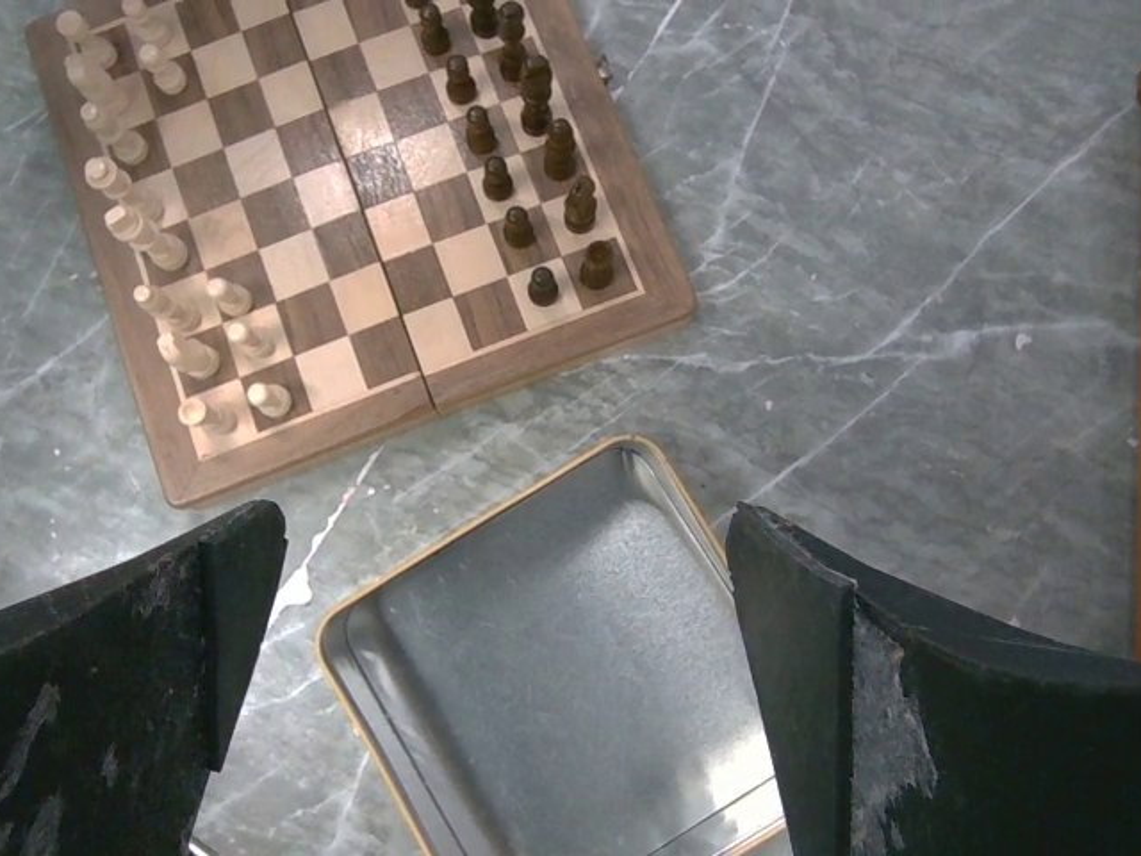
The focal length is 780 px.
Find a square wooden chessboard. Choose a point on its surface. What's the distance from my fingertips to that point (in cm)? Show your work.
Where the fingertips would meet: at (502, 521), depth ~ 14.9 cm
Square wooden chessboard: at (311, 168), depth ~ 40.9 cm
Forward = object depth - fingertip depth = 40.9 - 14.9 = 26.0 cm
Right of the fingertips ~ -11.2 cm
Down from the fingertips ~ -15.4 cm
Distance = sqrt(forward**2 + right**2 + down**2) = sqrt(26.0**2 + (-11.2)**2 + (-15.4)**2) = 32.2 cm
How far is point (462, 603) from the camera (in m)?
0.396
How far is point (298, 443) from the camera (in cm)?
39.1
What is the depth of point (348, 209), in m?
0.405
